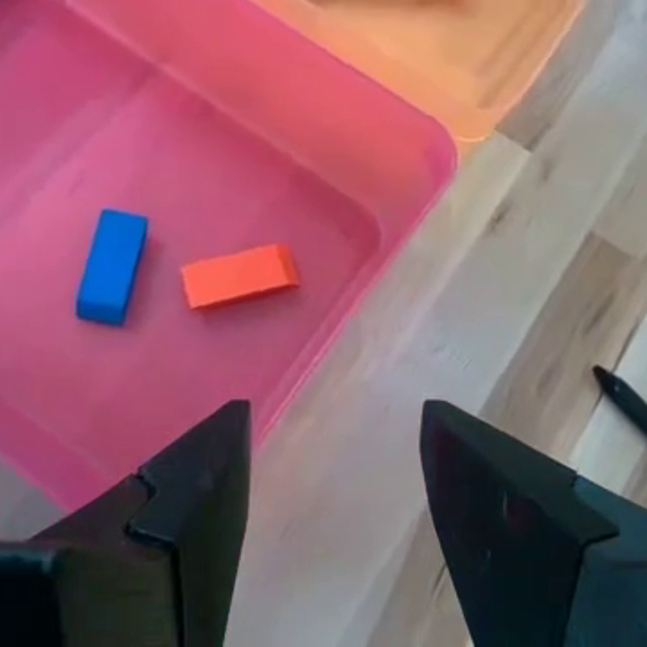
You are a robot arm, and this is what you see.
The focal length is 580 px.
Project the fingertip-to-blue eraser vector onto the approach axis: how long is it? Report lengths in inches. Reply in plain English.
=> I'd say 6.2 in.
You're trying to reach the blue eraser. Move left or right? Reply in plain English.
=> Looks like left.
